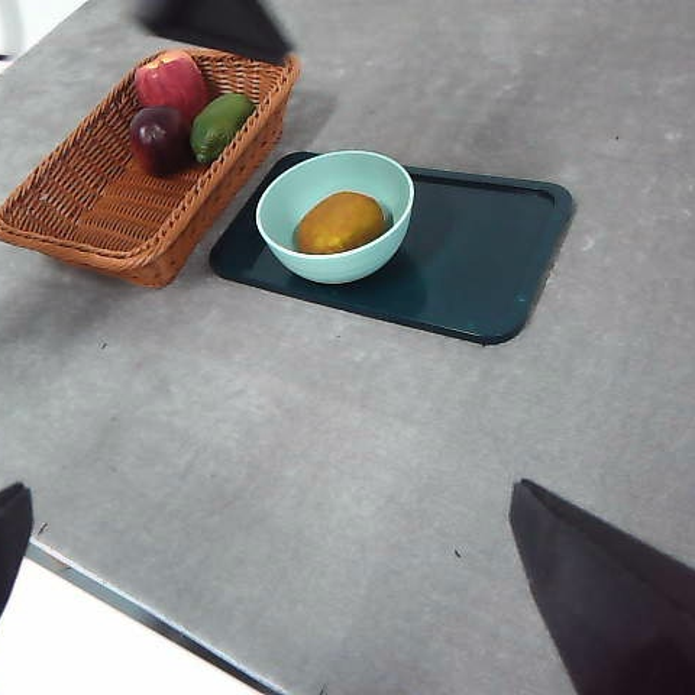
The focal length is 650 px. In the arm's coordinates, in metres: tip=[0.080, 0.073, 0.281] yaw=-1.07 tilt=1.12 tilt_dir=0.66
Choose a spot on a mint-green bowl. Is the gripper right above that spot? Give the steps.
Mint-green bowl: at (297, 239)
Going straight down, the gripper lands: below the picture
Offset right in the picture ≈ -0.046 m
Offset up in the picture ≈ 0.349 m
Picture right, in the arm's axes = (cos(yaw), sin(yaw)) = (cos(-1.07), sin(-1.07)) = (0.480, -0.877)
Picture up, in the arm's axes = (-sin(yaw), cos(yaw)) = (0.877, 0.480)
Move = offset right · picture right + offset up · picture up = -0.046 · (0.480, -0.877) + 0.349 · (0.877, 0.480) = (0.284, 0.208) m
New position = tip + move = (0.080, 0.073) + (0.284, 0.208) = (0.364, 0.281) m
Length of the move = √(0.284² + 0.208²) = 0.352 m
Lined up (within 0.02 m)? 0.352 ≥ 0.02, so no
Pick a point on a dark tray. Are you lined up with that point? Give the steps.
Dark tray: at (477, 261)
Going straight down, the gripper lands: below the picture
Offset right in the picture ≈ 0.085 m
Offset up in the picture ≈ 0.317 m
Picture right, in the arm's axes = (cos(yaw), sin(yaw)) = (cos(-1.07), sin(-1.07)) = (0.480, -0.877)
Picture up, in the arm's axes = (-sin(yaw), cos(yaw)) = (0.877, 0.480)
Move = offset right · picture right + offset up · picture up = 0.085 · (0.480, -0.877) + 0.317 · (0.877, 0.480) = (0.319, 0.078) m
New position = tip + move = (0.080, 0.073) + (0.319, 0.078) = (0.399, 0.151) m
Length of the move = √(0.319² + 0.078²) = 0.328 m
Lined up (within 0.02 m)? 0.328 ≥ 0.02, so no
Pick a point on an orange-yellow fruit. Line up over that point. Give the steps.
Orange-yellow fruit: at (340, 222)
Going straight down, the gripper lands: below the picture
Offset right in the picture ≈ -0.008 m
Offset up in the picture ≈ 0.339 m
Picture right, in the arm's axes = (cos(yaw), sin(yaw)) = (cos(-1.07), sin(-1.07)) = (0.480, -0.877)
Picture up, in the arm's axes = (-sin(yaw), cos(yaw)) = (0.877, 0.480)
Move = offset right · picture right + offset up · picture up = -0.008 · (0.480, -0.877) + 0.339 · (0.877, 0.480) = (0.293, 0.170) m
New position = tip + move = (0.080, 0.073) + (0.293, 0.170) = (0.373, 0.243) m
Length of the move = √(0.293² + 0.170²) = 0.339 m
Lined up already (within 0.02 m)? 0.339 ≥ 0.02, so no
